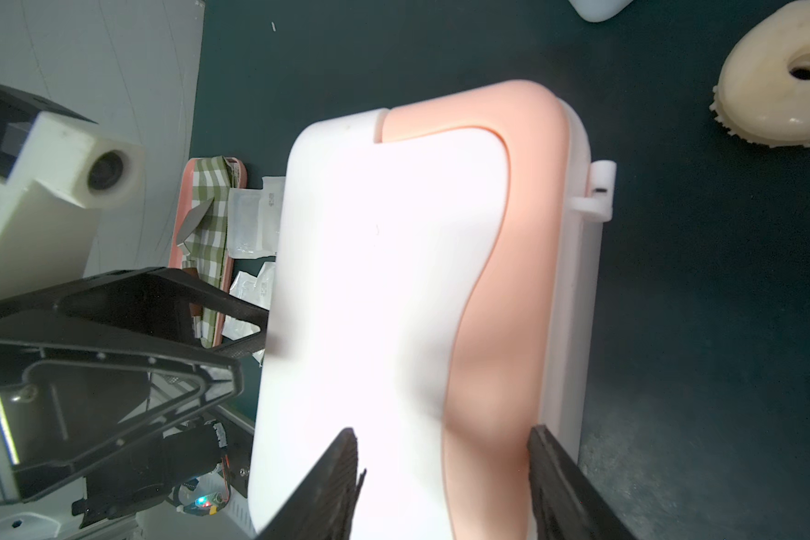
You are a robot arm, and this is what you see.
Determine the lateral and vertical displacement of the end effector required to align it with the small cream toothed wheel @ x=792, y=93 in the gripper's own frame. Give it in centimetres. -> 18.6 centimetres right, 9.3 centimetres up
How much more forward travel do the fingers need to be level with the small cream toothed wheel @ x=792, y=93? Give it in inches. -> 4.9 inches
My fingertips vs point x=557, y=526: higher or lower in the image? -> higher
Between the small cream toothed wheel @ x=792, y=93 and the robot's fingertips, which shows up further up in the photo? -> the small cream toothed wheel @ x=792, y=93
